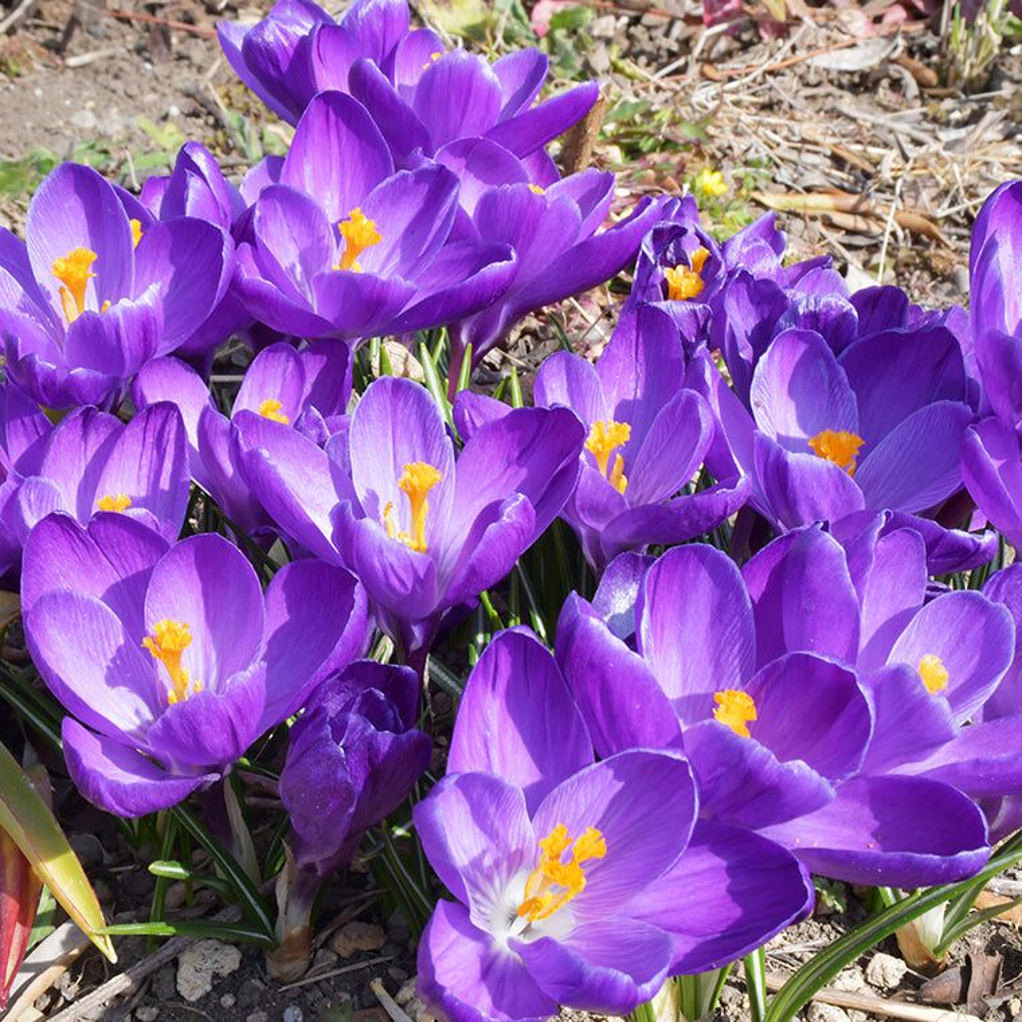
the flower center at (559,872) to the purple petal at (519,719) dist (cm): 2.9
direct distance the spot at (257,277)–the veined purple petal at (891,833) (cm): 17.8
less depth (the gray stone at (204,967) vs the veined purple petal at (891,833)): veined purple petal
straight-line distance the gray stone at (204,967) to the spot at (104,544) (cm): 9.8
